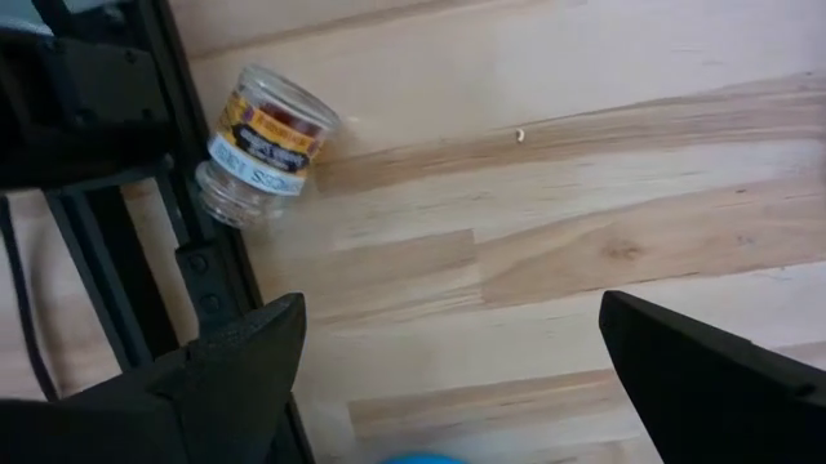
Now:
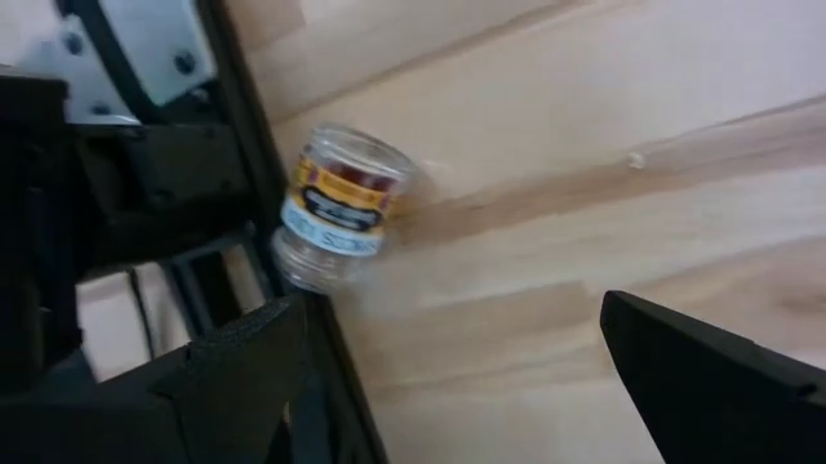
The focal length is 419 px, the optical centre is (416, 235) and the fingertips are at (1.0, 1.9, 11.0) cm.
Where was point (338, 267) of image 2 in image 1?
[262, 204]
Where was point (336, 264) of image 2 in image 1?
[260, 202]
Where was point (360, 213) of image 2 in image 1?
[290, 155]
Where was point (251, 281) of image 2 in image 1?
[159, 216]
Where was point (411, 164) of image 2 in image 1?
[335, 116]
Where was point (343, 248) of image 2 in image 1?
[271, 186]
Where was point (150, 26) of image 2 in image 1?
out of view
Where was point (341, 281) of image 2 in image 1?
[262, 218]
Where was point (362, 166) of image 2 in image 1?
[294, 111]
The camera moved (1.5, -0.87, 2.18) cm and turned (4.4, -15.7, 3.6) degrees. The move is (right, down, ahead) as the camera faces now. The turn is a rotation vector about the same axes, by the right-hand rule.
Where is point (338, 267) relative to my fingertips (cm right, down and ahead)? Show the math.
Match in image 1: (262, 204)
Lens distortion: small
Corrected for the turn = (262, 204) rotated by (-4.4, 15.7, -3.6) degrees = (383, 243)
Parallax in x = 383 - 338 = 45 px
Pixels from centre = 383 - 416 = -33 px
Depth = (focal length * move right - pixels from centre * move ahead) / parallax = (419 * 1.5 - (-33) * 2.18) / 45 = (628.5 - (-71.94)) / 45 = 700.44 / 45 = 15.6 cm
Right of the camera = (x - centre x) * depth / focal length = (338 - 416) * 15.6 / 419 = -2.9 cm
Down from the camera = (y - centre y) * depth / focal length = (267 - 235) * 15.6 / 419 = 1.2 cm
From the fingertips = (right, down, depth) - fingertips = (-2.9, 1.2, 15.6) - (1.0, 1.9, 11.0) = (-3.9, -0.7, 4.6) cm
Is that point where the fingertips would close? no
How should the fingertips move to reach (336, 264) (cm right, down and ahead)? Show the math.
Match in image 1: (260, 202)
Lens distortion: small
Corrected for the turn = (260, 202) rotated by (-4.4, 15.7, -3.6) degrees = (381, 241)
Parallax in x = 381 - 336 = 45 px
Pixels from centre = 381 - 416 = -35 px
Depth = (focal length * move right - pixels from centre * move ahead) / parallax = (419 * 1.5 - (-35) * 2.18) / 45 = (628.5 - (-76.3)) / 45 = 704.8 / 45 = 15.7 cm
Right of the camera = (x - centre x) * depth / focal length = (336 - 416) * 15.7 / 419 = -3.0 cm
Down from the camera = (y - centre y) * depth / focal length = (264 - 235) * 15.7 / 419 = 1.1 cm
From the fingertips = (right, down, depth) - fingertips = (-3.0, 1.1, 15.7) - (1.0, 1.9, 11.0) = (-4.0, -0.8, 4.7) cm
Is that point where the fingertips would close? no
